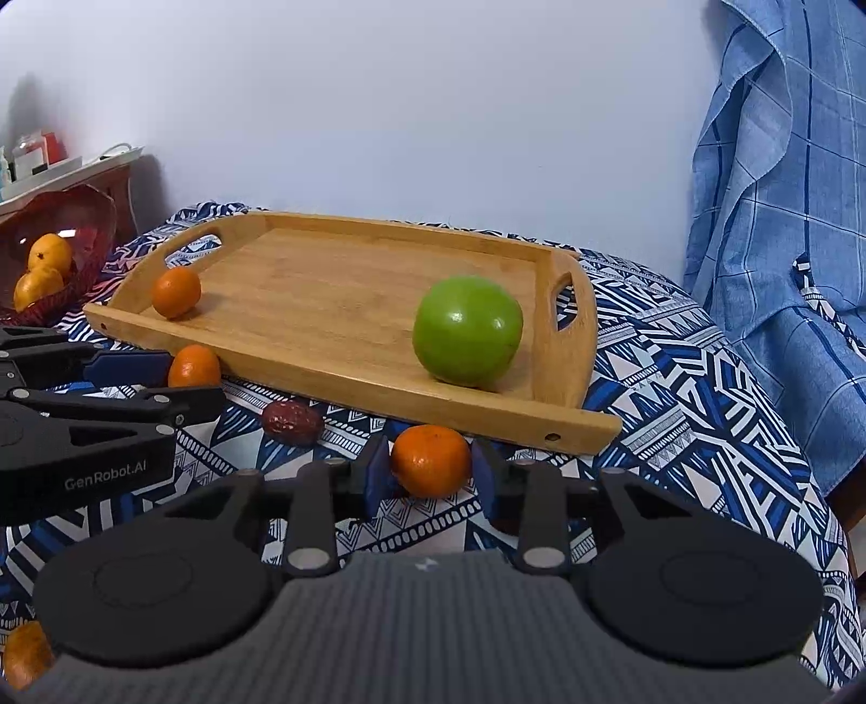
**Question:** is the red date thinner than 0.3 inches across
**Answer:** Nope

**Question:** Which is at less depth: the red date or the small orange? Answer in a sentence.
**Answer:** Depth-wise, of the red date and the small orange, the nearer is the red date.

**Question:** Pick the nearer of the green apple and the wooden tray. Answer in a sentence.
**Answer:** Comparing the green apple with the wooden tray, the nearer to the camera is the green apple.

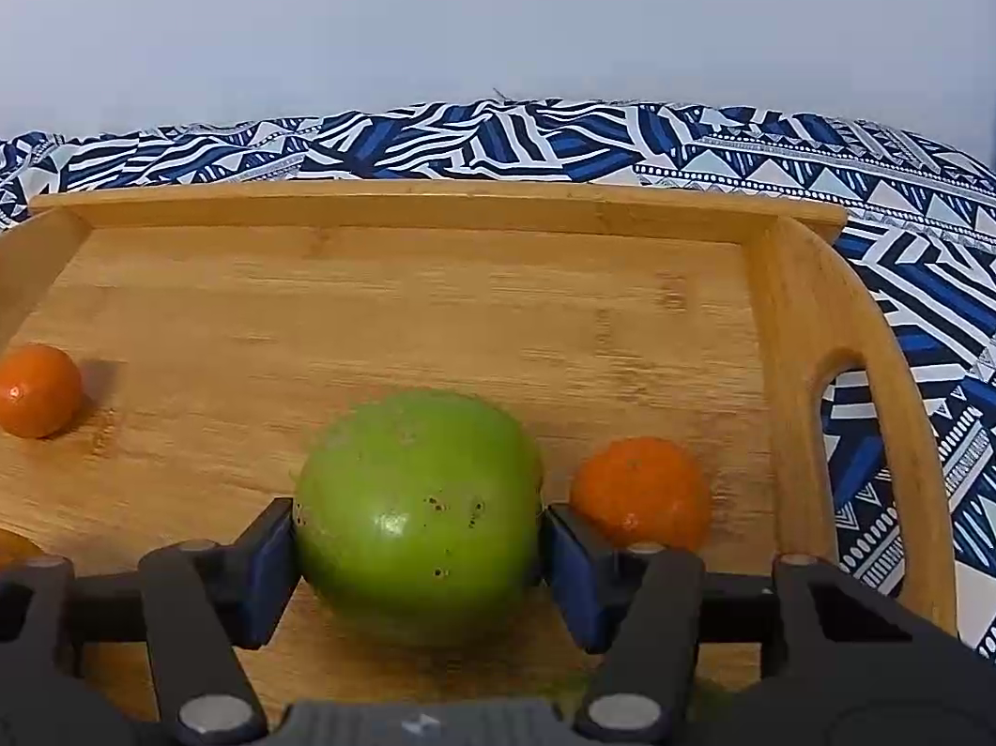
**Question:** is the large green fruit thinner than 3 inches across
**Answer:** Yep

